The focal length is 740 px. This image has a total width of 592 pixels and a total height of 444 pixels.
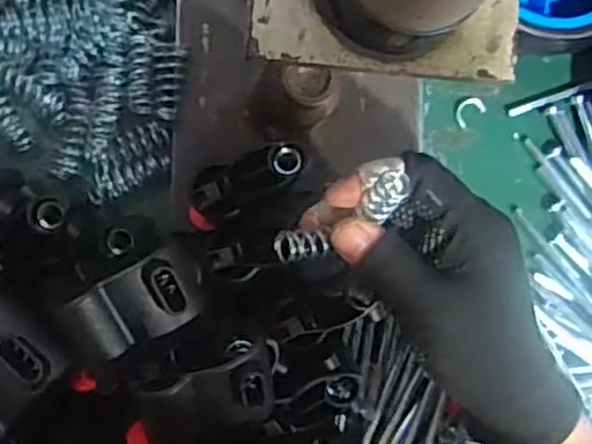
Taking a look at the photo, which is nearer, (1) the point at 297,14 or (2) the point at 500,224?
(1) the point at 297,14

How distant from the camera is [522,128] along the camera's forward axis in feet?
1.53

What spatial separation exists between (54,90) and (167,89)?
0.06m

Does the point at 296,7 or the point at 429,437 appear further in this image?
the point at 429,437

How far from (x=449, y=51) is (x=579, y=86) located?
266mm

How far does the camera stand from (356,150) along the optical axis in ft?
1.42

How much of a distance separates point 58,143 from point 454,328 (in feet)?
0.77

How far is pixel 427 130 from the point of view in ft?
1.48

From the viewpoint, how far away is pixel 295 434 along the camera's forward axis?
1.246ft

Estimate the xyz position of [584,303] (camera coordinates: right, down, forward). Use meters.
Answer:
(0.174, 0.049, 0.454)

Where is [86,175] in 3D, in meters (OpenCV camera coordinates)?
(-0.115, -0.026, 0.407)

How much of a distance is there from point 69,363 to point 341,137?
19.6 cm

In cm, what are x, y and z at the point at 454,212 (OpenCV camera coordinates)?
(6.8, -0.4, 32.2)

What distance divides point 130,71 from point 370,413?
0.770 feet

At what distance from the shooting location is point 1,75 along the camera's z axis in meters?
0.40

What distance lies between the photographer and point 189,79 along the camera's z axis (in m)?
0.42

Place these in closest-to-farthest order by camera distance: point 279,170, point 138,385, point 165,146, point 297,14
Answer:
point 297,14 < point 138,385 < point 279,170 < point 165,146

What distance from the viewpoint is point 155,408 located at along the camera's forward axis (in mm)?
327

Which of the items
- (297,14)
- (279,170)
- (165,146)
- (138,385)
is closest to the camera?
(297,14)

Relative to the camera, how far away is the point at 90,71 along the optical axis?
1.327ft

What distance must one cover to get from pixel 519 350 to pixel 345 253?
0.284 ft

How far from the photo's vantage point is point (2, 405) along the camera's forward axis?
1.049 ft

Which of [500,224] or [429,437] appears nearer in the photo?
[500,224]
